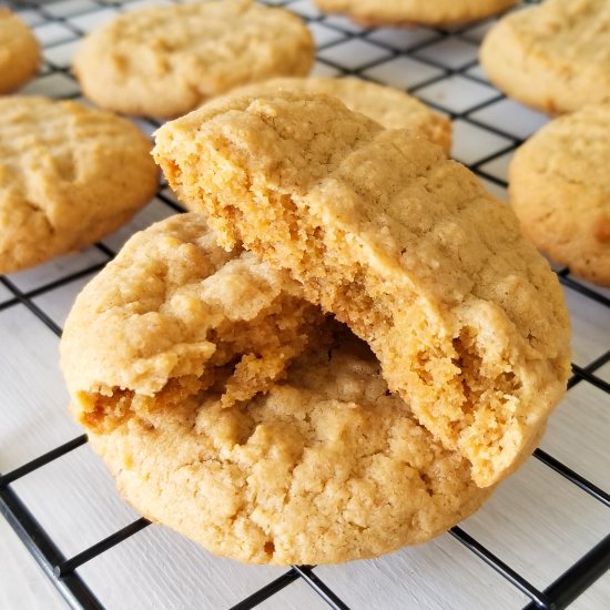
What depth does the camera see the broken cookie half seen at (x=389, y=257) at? The camera is 166 mm from the broken cookie half seen at (x=389, y=257).
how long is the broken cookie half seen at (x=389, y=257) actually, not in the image I make the broken cookie half seen at (x=389, y=257) about 67 mm.
